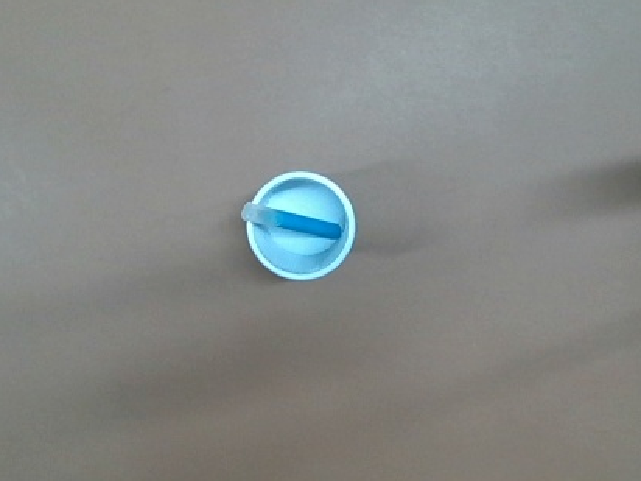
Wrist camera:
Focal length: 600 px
<question>Using depth, how far is point x=465, y=351 from point x=389, y=7? Reply in plain English.</question>
<answer>It's about 34.2 centimeters.</answer>
<question>How far away does point x=389, y=7 sit from the point where this was shot? Reply in plain English.</question>
<answer>56.8 centimeters.</answer>
<question>Give an estimate of the distance between point x=417, y=207 and point x=209, y=139. Reply in plain English.</question>
<answer>About 21.3 centimeters, straight-line.</answer>
<question>Straight-line distance, point x=280, y=184 to point x=521, y=83? Reply in plain English.</question>
<answer>24.6 centimeters or so.</answer>
